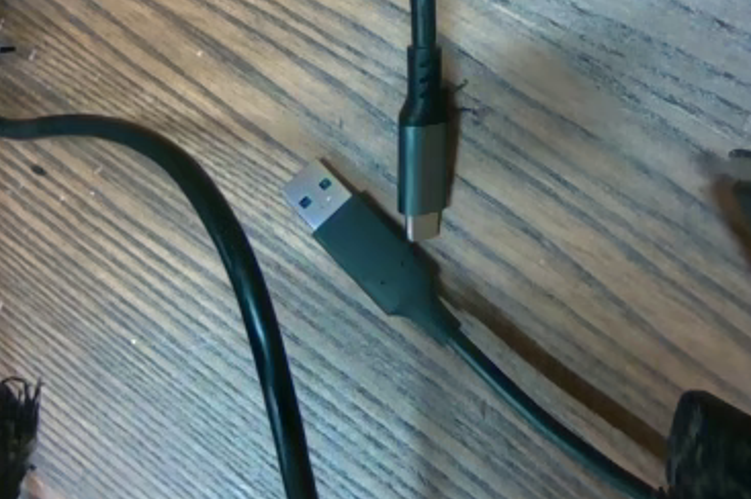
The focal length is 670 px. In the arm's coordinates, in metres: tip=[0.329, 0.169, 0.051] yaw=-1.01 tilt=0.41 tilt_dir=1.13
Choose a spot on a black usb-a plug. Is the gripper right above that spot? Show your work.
Black usb-a plug: pixel (361, 240)
Spot straight below the gripper: (414, 317)
Offset right in the image ≈ -0.012 m
Offset up in the image ≈ 0.017 m
Image right, in the arm's axes = (cos(yaw), sin(yaw)) = (cos(-1.01), sin(-1.01)) = (0.532, -0.847)
Image up, in the arm's axes = (-sin(yaw), cos(yaw)) = (0.847, 0.532)
Move = offset right × image right + offset up × image up = -0.012 × (0.532, -0.847) + 0.017 × (0.847, 0.532) = (0.008, 0.019) m
New position = tip + move = (0.329, 0.169) + (0.008, 0.019) = (0.337, 0.188) m
Distance to move = √(0.008² + 0.019²) = 0.021 m
Lined up (within 0.02 m)? 0.021 ≥ 0.02, so no
